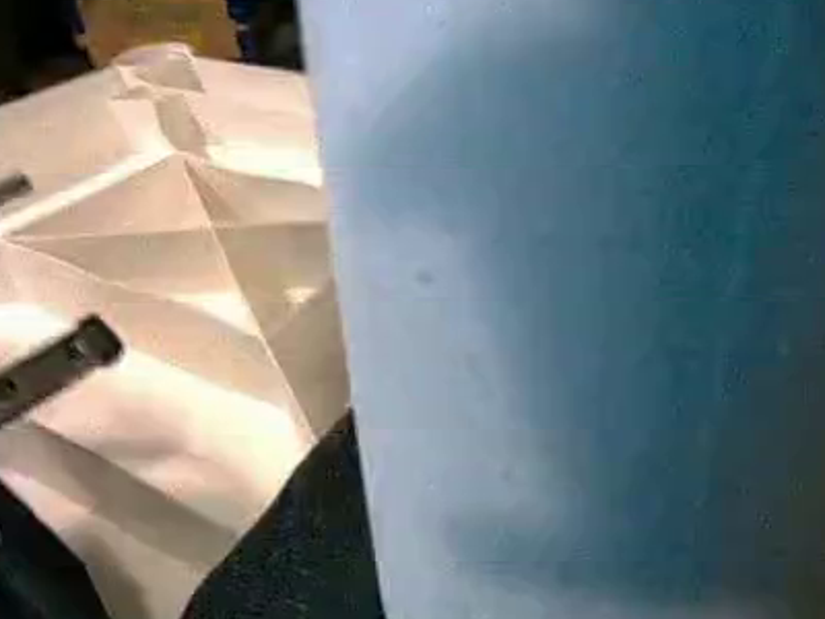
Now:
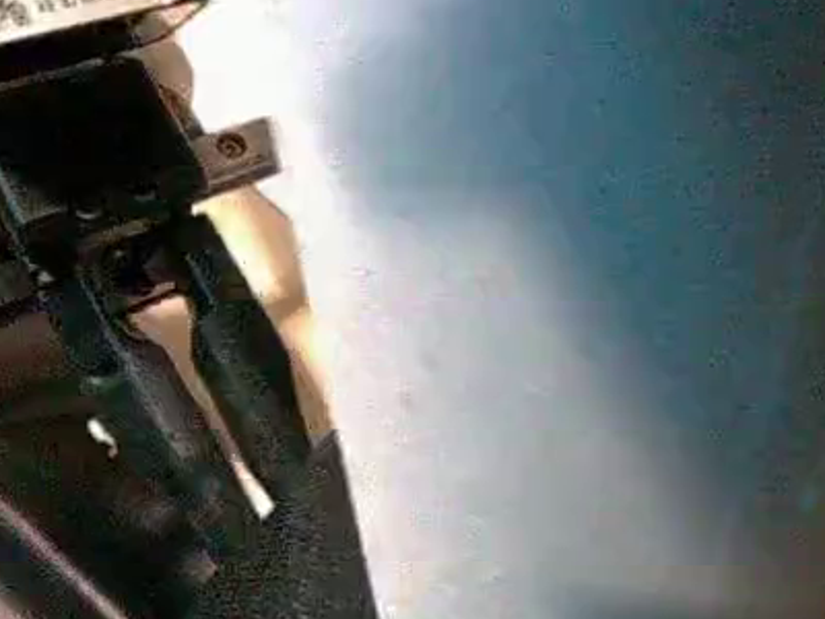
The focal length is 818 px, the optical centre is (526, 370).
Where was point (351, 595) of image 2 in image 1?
on the gripper
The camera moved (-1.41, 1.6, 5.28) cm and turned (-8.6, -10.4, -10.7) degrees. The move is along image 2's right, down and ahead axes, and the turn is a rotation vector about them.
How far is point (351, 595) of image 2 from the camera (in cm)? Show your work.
Same point in image 1: it moves with the camera, so can't triangulate
Depth ≈ 7.5 cm
